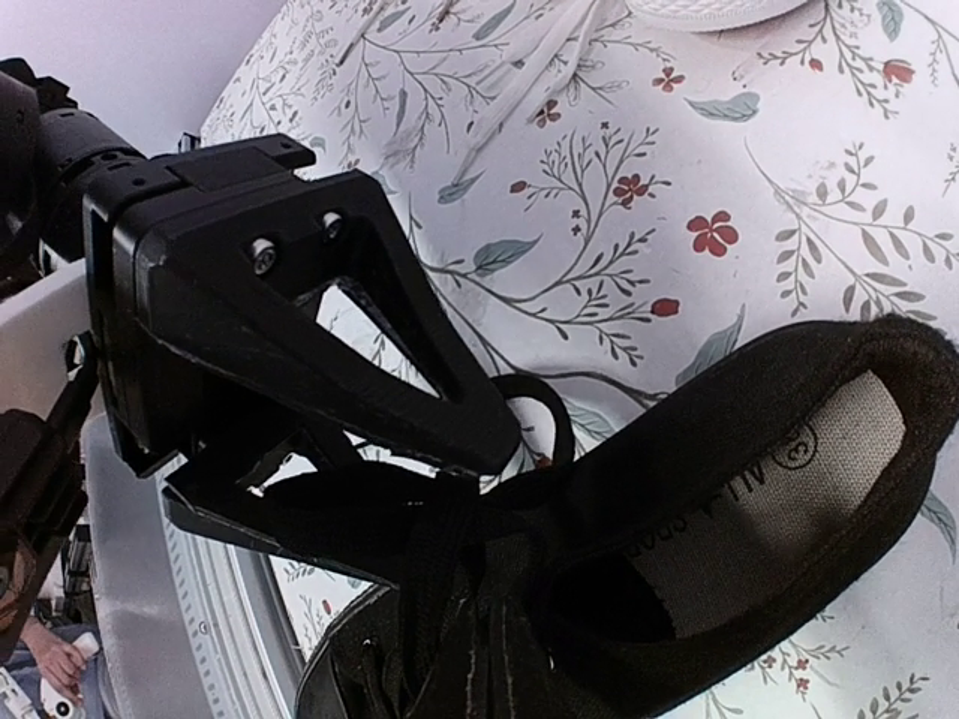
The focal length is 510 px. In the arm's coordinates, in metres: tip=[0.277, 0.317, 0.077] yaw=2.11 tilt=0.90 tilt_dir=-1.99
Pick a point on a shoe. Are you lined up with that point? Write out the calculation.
Shoe: pixel (670, 553)
Where the gripper would land, going straight down: (621, 565)
Gap right in the image ~ 0.022 m
Gap up in the image ~ 0.007 m
Image right, in the arm's axes = (cos(yaw), sin(yaw)) = (cos(2.11), sin(2.11)) = (-0.513, 0.858)
Image up, in the arm's axes = (-sin(yaw), cos(yaw)) = (-0.858, -0.513)
Move = gap right * image right + gap up * image up = 0.022 * (-0.513, 0.858) + 0.007 * (-0.858, -0.513) = (-0.017, 0.015) m
New position = tip + move = (0.277, 0.317) + (-0.017, 0.015) = (0.260, 0.332) m
Length of the move = sqrt((-0.017)**2 + 0.015**2) = 0.023 m
Lined up (within 0.02 m)? 0.023 >= 0.02, so no
